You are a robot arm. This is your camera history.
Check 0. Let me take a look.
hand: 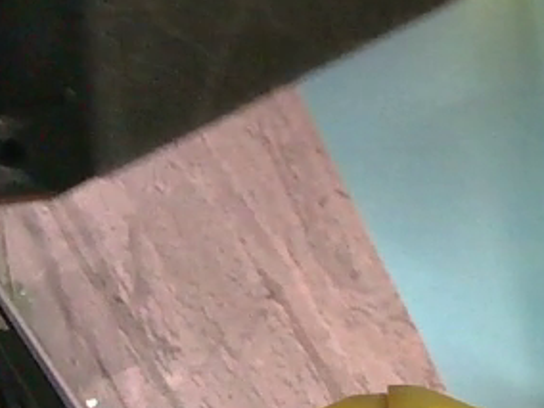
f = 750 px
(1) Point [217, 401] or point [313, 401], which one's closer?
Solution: Point [313, 401] is closer.
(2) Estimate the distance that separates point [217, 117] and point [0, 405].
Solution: roughly 355 millimeters
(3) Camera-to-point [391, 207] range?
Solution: The camera is 133 millimeters from point [391, 207].
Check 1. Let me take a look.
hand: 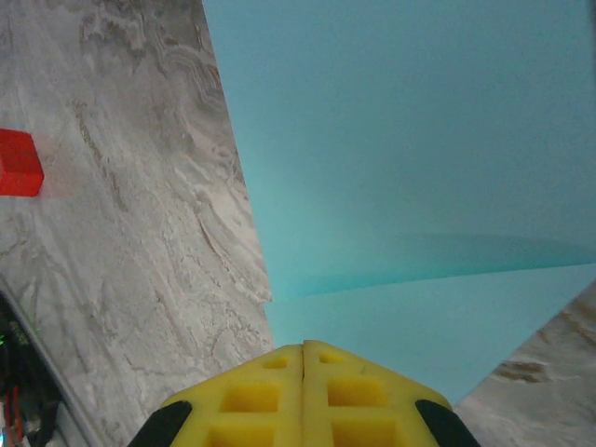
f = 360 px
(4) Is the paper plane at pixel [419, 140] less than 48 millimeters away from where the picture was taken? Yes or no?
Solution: no
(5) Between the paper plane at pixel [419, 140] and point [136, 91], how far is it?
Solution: 190 millimeters or so.
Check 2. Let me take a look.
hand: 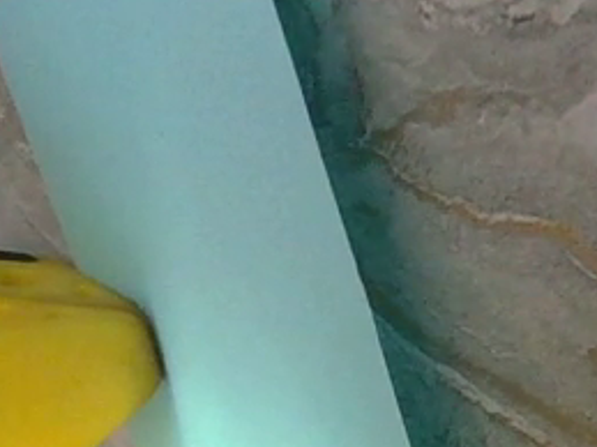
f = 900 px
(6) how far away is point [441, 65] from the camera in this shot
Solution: Roughly 84 millimeters from the viewpoint.
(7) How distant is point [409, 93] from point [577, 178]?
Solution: I get 21 millimeters.
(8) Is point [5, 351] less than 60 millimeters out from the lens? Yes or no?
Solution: no
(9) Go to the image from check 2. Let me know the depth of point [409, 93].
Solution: Somewhere near 88 millimeters.
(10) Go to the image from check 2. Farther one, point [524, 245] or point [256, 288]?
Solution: Point [256, 288] sits farther back.
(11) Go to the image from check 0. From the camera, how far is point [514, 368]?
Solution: That's 119 millimeters.
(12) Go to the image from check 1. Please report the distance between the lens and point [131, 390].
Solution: Depth: 236 millimeters.
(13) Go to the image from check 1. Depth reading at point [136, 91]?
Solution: It's roughly 230 millimeters from the lens.
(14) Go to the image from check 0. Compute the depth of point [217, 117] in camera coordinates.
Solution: 65 millimeters, roughly.
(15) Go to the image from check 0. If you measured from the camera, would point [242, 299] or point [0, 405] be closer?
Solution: Point [242, 299] is nearer the lens.
